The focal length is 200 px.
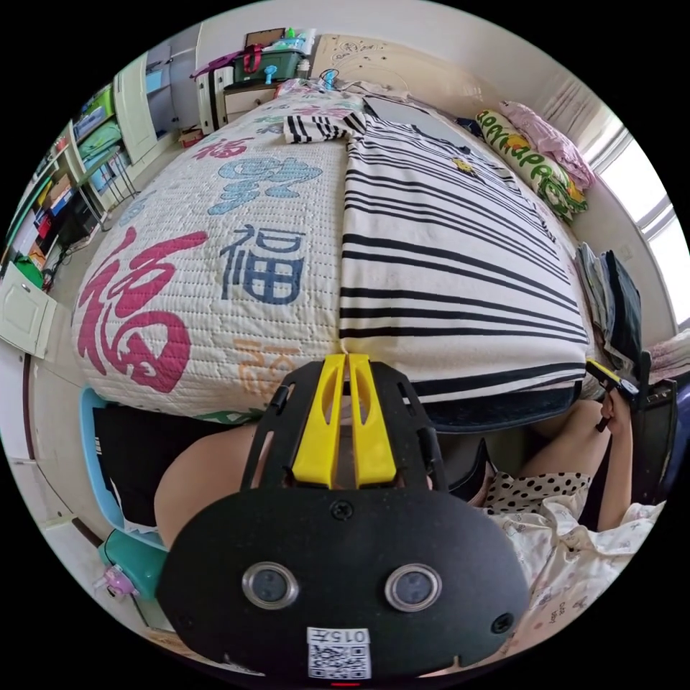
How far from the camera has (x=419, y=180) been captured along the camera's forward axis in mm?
277

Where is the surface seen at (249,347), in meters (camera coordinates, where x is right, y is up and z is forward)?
(-0.094, 0.005, 0.177)

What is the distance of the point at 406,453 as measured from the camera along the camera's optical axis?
0.218 ft

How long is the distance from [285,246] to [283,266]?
0.028 metres

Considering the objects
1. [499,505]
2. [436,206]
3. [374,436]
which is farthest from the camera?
[499,505]

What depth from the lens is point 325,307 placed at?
18.7 cm

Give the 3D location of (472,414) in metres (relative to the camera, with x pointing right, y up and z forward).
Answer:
(0.155, -0.077, 0.217)

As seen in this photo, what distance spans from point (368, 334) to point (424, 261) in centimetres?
12.2

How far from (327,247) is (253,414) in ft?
0.772

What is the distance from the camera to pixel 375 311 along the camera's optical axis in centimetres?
19.2

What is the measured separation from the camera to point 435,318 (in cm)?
20.1

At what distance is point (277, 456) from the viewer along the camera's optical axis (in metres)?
0.065

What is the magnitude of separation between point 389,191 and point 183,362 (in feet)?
1.191

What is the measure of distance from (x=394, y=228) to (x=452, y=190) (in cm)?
22.4

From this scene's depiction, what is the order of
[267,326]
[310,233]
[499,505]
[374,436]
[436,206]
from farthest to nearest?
[499,505] > [436,206] > [310,233] > [267,326] > [374,436]

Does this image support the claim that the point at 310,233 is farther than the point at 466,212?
No

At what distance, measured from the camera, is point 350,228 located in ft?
0.707

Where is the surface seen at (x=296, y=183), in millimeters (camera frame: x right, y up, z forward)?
(-79, 257, 237)

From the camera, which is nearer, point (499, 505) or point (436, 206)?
point (436, 206)

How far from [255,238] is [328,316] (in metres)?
0.126

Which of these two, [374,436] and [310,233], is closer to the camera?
[374,436]

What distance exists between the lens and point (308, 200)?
0.228 metres

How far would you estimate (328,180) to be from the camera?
0.827ft
